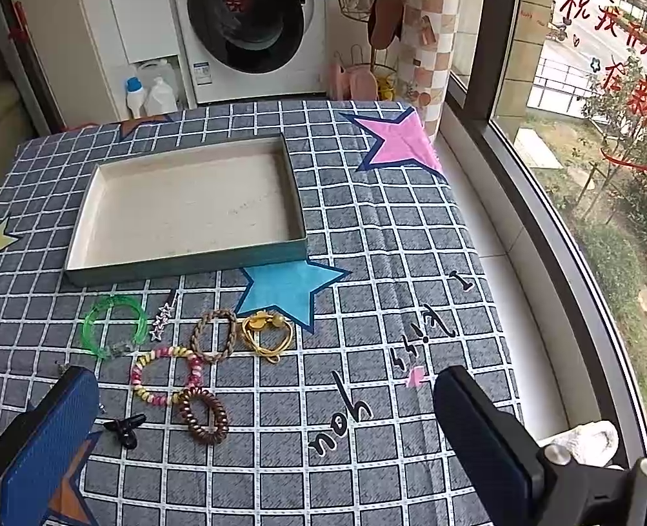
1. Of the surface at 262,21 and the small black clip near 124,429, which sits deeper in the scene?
surface at 262,21
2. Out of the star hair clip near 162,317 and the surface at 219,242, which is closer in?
star hair clip near 162,317
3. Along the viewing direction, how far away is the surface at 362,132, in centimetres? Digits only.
61.4
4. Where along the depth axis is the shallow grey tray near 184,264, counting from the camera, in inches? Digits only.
16.7
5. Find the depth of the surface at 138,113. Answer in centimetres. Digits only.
142.6
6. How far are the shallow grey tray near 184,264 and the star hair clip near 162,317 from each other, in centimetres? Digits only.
6.5
